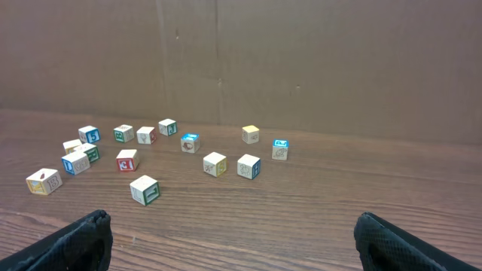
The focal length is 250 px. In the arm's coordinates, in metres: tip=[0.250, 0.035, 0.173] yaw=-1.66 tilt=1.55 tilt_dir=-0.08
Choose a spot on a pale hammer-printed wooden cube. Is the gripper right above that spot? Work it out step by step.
Pale hammer-printed wooden cube: pixel (44, 181)
Where the gripper would land: below the image
Gap right in the image: about -0.308 m
Gap up in the image: about 0.236 m
Image right, in the arm's axes = (cos(yaw), sin(yaw)) = (cos(-1.66), sin(-1.66)) = (-0.089, -0.996)
Image up, in the arm's axes = (-sin(yaw), cos(yaw)) = (0.996, -0.089)
Move = gap right * image right + gap up * image up = -0.308 * (-0.089, -0.996) + 0.236 * (0.996, -0.089) = (0.262, 0.286) m
Goal = tip + move = (0.250, 0.035) + (0.262, 0.286) = (0.512, 0.321) m
Distance to move = sqrt(0.262^2 + 0.286^2) = 0.388 m
Lined up (within 0.02 m)? 0.388 >= 0.02, so no
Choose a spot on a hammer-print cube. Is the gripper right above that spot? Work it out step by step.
Hammer-print cube: pixel (128, 157)
Where the gripper would land: below the image
Gap right in the image: about -0.203 m
Gap up in the image: about 0.307 m
Image right, in the arm's axes = (cos(yaw), sin(yaw)) = (cos(-1.66), sin(-1.66)) = (-0.089, -0.996)
Image up, in the arm's axes = (-sin(yaw), cos(yaw)) = (0.996, -0.089)
Move = gap right * image right + gap up * image up = -0.203 * (-0.089, -0.996) + 0.307 * (0.996, -0.089) = (0.324, 0.175) m
Goal = tip + move = (0.250, 0.035) + (0.324, 0.175) = (0.574, 0.210) m
Distance to move = sqrt(0.324^2 + 0.175^2) = 0.368 m
Lined up (within 0.02 m)? 0.368 >= 0.02, so no
